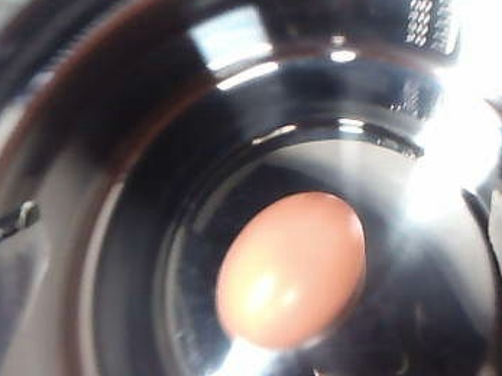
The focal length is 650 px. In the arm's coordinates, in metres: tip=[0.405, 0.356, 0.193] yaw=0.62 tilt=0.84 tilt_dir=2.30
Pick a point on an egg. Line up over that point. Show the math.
Egg: at (291, 269)
Spot straight below the gripper: (301, 292)
Error right in the picture ≈ -0.003 m
Error up in the picture ≈ 0.007 m
Picture right, in the arm's axes = (cos(yaw), sin(yaw)) = (cos(0.62), sin(0.62)) = (0.814, 0.581)
Picture up, in the arm's axes = (-sin(yaw), cos(yaw)) = (-0.581, 0.814)
Move = error right × picture right + error up × picture up = -0.003 × (0.814, 0.581) + 0.007 × (-0.581, 0.814) = (-0.007, 0.004) m
Goal = tip + move = (0.405, 0.356) + (-0.007, 0.004) = (0.398, 0.360) m
Distance to move = √((-0.007)² + 0.004²) = 0.008 m
Lined up before the move (within 0.02 m)? 0.008 < 0.02, so yes
